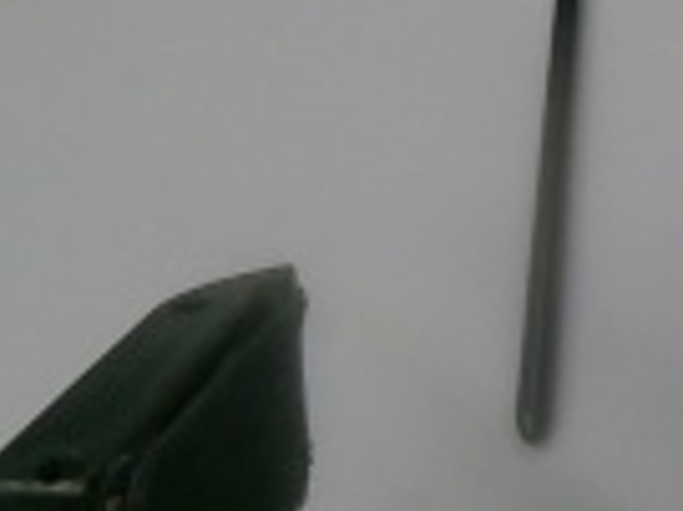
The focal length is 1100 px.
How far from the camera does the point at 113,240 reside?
9.15 inches

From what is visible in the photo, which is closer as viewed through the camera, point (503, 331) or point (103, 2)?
point (503, 331)

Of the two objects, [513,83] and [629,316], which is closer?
[629,316]

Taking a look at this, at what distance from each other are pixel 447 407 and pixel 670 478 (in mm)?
40

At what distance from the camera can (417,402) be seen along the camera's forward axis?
0.620ft

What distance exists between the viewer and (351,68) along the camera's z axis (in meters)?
0.25

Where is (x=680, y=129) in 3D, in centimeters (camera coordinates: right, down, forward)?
(6.7, -2.5, 21.0)

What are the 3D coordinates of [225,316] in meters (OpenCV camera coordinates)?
(-0.009, 0.005, 0.091)

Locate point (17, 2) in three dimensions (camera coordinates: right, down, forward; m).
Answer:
(-0.076, -0.061, 0.293)

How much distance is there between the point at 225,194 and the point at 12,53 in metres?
0.08

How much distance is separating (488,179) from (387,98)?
0.03 m

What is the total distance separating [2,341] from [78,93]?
6.7 cm

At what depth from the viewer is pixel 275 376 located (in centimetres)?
9.2

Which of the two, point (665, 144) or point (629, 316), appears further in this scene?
point (665, 144)

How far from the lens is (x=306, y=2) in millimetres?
265

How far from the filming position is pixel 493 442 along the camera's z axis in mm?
180

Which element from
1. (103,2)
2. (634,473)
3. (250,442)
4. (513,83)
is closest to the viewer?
(250,442)

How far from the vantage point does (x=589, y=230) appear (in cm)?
20.1

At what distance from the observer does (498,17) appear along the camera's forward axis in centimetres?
24.5

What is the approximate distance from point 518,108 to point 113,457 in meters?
0.17

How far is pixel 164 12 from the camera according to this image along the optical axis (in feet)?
0.90

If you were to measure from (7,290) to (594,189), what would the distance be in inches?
4.53

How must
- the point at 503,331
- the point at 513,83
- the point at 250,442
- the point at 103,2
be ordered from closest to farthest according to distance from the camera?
the point at 250,442 → the point at 503,331 → the point at 513,83 → the point at 103,2
